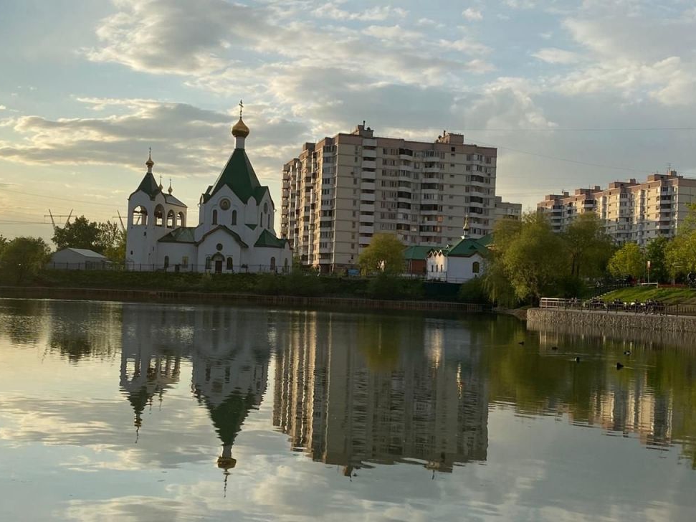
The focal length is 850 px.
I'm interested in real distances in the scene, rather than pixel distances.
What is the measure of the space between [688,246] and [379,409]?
1903 inches

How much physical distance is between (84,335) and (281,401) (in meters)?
19.1

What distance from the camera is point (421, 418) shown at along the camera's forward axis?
1834cm

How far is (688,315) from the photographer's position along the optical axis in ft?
170

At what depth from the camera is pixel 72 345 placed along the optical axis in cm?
3151

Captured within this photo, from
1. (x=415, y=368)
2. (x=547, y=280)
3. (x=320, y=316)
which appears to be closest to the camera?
(x=415, y=368)

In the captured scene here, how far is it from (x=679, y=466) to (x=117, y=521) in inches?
374

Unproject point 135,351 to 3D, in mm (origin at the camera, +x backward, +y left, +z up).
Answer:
(-30059, 7555, -3219)

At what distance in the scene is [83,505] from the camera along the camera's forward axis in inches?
439

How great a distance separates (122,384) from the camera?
71.2ft

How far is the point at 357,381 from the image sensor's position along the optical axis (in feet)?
78.7

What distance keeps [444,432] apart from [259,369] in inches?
408

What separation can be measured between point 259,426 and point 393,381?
8.30 metres

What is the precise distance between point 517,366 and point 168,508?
2128 cm

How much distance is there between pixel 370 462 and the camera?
14023mm

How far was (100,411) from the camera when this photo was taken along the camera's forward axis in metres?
17.7

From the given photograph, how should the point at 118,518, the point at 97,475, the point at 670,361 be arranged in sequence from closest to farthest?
the point at 118,518 → the point at 97,475 → the point at 670,361

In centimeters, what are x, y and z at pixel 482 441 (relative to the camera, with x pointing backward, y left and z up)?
(-1620, -258, -345)

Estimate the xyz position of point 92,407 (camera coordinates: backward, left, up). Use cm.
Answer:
(-1814, 548, -314)

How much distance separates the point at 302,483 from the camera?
41.4ft

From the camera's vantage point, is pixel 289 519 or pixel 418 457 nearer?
pixel 289 519

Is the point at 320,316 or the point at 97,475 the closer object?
the point at 97,475
